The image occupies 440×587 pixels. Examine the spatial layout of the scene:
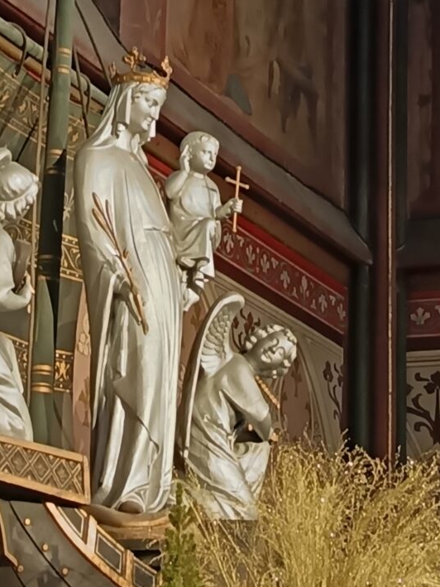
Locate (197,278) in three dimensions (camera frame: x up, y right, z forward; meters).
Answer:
(0.05, -0.08, 7.10)

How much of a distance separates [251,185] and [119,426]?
3.21 metres

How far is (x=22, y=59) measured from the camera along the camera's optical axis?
22.6ft

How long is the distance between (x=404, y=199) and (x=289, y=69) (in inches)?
44.1

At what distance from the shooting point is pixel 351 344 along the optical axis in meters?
10.9

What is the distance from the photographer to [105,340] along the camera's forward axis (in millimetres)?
6472

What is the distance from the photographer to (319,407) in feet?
34.1

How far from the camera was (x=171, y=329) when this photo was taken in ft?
21.6

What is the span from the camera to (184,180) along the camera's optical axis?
23.5ft

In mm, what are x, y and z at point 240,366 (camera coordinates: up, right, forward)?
(-279, 77, 7461)

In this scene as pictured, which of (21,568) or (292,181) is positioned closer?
(21,568)

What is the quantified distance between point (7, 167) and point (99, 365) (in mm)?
791

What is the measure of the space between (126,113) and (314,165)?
161 inches

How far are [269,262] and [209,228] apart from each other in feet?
9.27

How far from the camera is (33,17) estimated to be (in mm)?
7513

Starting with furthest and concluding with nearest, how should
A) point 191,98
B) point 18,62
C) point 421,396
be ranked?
1. point 421,396
2. point 191,98
3. point 18,62

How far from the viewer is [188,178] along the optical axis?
23.5ft

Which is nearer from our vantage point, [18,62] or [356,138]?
[18,62]

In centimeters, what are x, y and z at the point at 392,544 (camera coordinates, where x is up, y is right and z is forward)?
(-72, 50, 565)

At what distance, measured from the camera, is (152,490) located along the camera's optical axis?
637cm

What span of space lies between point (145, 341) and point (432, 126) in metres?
5.13

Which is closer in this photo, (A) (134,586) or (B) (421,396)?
(A) (134,586)

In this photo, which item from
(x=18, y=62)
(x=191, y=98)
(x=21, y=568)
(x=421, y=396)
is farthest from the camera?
(x=421, y=396)
